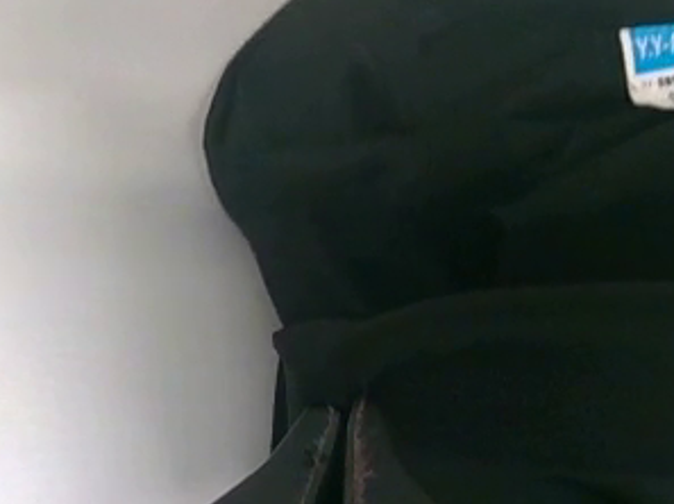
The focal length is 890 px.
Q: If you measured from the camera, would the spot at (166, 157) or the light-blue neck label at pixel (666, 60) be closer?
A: The spot at (166, 157)
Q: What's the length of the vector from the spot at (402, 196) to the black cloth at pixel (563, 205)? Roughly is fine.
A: Approx. 5cm
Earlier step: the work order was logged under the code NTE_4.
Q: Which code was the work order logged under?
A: The work order was logged under the code NTE_4.
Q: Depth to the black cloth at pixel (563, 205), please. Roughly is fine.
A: Approx. 25cm
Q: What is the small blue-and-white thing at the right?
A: a label
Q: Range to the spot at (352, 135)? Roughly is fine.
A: Approx. 23cm
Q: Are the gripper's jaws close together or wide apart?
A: close together
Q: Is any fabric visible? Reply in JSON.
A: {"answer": "yes"}
